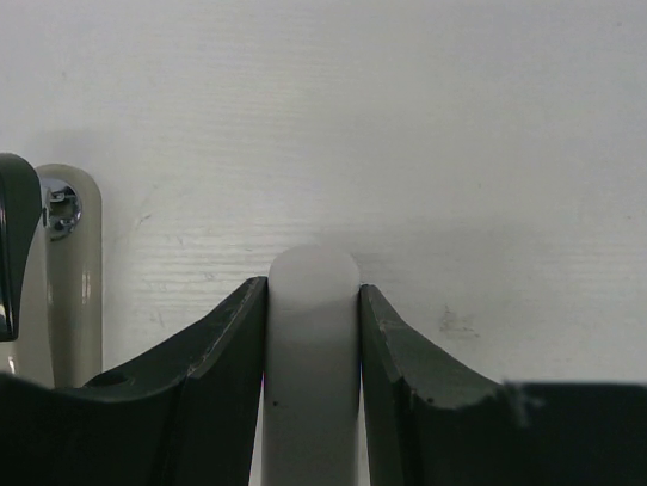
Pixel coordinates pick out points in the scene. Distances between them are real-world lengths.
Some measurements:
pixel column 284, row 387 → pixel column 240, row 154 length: 126 mm
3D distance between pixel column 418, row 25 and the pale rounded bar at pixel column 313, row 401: 184 mm
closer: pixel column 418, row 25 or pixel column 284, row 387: pixel column 284, row 387
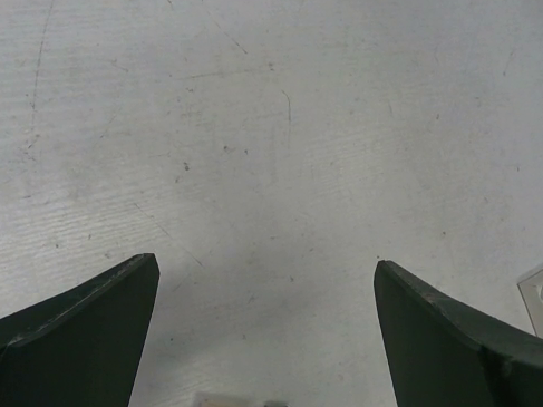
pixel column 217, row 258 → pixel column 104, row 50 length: 122 mm
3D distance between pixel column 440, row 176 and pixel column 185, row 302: 176 mm
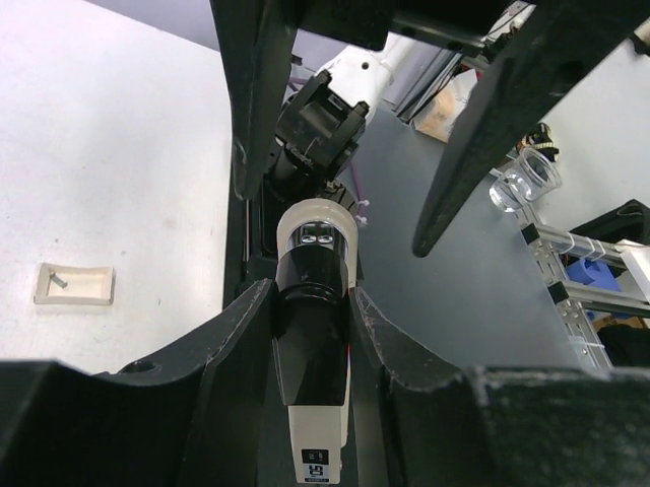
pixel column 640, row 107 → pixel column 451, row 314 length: 2165 mm
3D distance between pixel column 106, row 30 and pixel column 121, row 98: 127 mm
